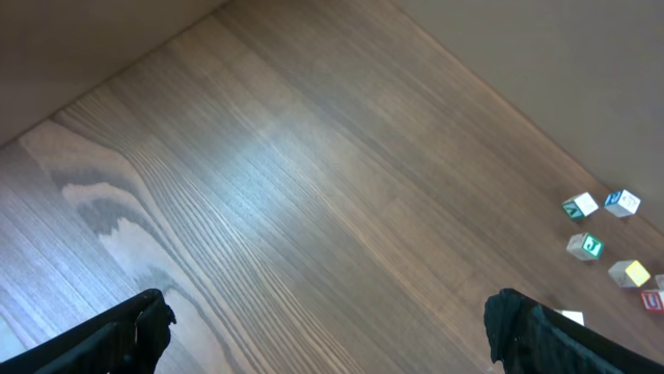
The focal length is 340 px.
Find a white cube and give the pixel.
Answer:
(573, 316)

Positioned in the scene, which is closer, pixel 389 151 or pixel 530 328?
pixel 530 328

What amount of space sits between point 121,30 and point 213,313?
0.449 m

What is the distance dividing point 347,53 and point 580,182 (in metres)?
0.471

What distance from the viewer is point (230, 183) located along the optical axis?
0.525 meters

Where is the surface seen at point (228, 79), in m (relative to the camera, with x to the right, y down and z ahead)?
(-0.180, -0.188, 0.581)

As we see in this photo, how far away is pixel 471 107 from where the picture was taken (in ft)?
1.997

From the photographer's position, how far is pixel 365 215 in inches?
20.82

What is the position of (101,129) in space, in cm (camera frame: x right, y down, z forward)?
(-37.0, -9.4, 53.4)

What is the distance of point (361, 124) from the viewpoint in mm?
577

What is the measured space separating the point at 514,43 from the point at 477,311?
425mm

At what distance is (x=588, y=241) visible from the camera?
517 millimetres

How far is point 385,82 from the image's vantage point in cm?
60.8

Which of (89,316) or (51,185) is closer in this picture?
(89,316)

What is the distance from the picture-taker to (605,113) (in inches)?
19.86

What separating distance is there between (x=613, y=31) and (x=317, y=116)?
421 mm

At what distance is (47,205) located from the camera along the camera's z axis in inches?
19.34

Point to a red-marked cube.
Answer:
(653,301)

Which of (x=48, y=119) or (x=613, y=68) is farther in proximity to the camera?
(x=48, y=119)
